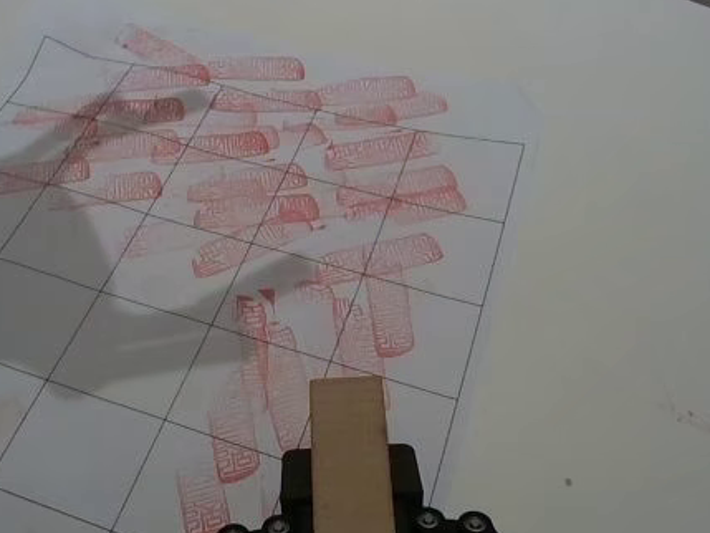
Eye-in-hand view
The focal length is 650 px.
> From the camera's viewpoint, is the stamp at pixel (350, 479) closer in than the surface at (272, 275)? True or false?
true
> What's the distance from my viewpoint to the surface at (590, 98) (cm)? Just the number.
24.3
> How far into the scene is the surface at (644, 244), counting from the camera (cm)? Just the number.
21.3
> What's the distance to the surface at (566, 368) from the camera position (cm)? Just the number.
19.2
